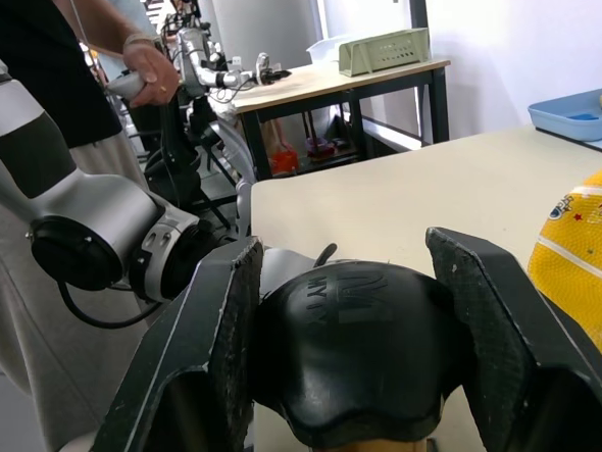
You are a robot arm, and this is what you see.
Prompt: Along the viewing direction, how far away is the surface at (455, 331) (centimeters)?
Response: 7.4

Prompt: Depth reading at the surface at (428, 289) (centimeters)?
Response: 8.1

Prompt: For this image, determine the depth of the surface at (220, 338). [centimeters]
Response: 6.3

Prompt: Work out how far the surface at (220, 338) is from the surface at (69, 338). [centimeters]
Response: 61.8

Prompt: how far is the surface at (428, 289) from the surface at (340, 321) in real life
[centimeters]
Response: 2.1

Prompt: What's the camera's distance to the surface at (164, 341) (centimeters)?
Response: 6.2

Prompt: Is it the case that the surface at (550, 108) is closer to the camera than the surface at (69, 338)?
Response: No

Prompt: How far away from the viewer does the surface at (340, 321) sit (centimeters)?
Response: 7.2

